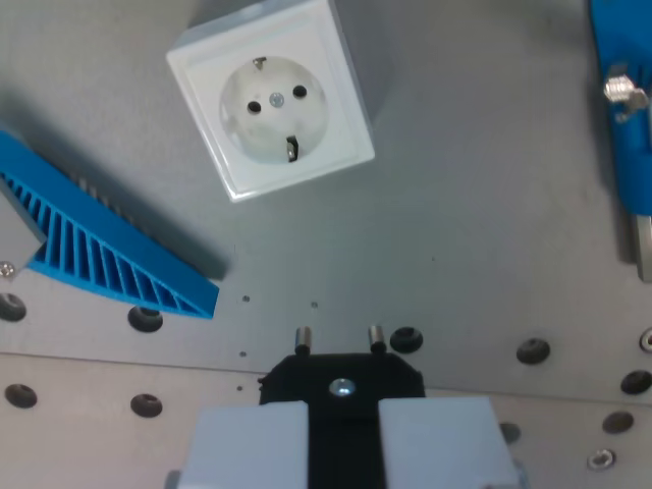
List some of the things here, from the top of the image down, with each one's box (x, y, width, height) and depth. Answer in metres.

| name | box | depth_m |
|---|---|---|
| white power socket | [167, 0, 208, 201] | 0.239 |
| blue ribbed plastic part | [0, 131, 219, 187] | 0.272 |

